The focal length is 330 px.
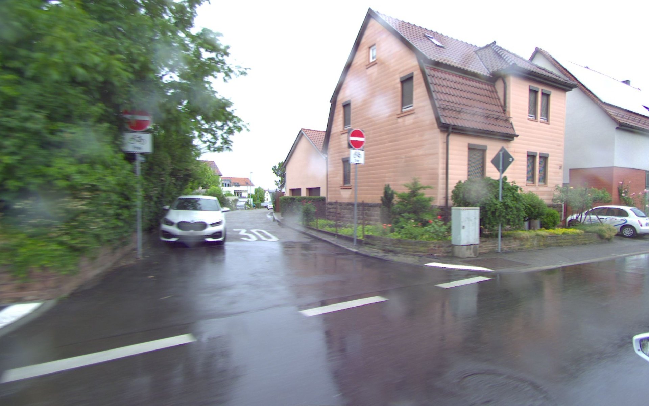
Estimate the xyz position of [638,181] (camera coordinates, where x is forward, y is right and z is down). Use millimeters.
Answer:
(21655, 20276, -1505)

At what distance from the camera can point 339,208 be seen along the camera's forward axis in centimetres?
1774

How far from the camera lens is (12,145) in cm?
475

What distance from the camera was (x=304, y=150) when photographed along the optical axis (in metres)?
25.8

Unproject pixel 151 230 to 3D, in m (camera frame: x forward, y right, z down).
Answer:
(11.96, -6.31, 0.85)

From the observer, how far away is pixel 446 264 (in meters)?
7.95

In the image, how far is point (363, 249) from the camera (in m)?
9.62

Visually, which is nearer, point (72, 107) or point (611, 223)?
point (72, 107)

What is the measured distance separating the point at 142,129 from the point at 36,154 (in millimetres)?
4553

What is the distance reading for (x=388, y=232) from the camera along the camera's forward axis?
32.6 feet

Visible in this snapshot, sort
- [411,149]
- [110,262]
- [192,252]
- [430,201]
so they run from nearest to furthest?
[110,262] < [192,252] < [430,201] < [411,149]

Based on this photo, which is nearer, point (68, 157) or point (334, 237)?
point (68, 157)

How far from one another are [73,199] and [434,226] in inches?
316

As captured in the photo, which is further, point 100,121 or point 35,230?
point 100,121

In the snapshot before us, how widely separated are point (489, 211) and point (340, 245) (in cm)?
462

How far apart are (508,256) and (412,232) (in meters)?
2.67

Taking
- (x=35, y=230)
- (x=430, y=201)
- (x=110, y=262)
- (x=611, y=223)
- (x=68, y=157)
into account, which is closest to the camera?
(x=35, y=230)

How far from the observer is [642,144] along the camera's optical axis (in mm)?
21689

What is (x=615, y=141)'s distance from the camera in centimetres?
1962

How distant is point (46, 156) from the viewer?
5116mm

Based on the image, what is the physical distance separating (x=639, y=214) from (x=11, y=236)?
23.8 metres

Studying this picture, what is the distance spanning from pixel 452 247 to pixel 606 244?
7.86m

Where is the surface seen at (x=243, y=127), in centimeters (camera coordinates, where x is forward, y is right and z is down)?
(1034, -258, -233)
